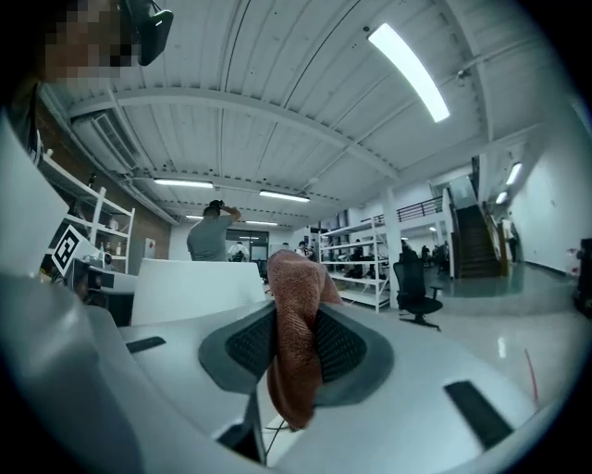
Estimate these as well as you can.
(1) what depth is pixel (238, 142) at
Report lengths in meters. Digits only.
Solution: 1.94
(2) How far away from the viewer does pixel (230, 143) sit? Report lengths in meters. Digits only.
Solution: 1.95
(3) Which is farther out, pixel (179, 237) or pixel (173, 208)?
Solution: pixel (179, 237)
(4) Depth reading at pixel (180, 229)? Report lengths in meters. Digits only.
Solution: 4.46
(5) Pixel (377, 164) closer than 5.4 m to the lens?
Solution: Yes
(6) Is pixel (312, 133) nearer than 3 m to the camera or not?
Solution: Yes
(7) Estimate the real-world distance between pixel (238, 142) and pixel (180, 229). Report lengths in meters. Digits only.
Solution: 4.52
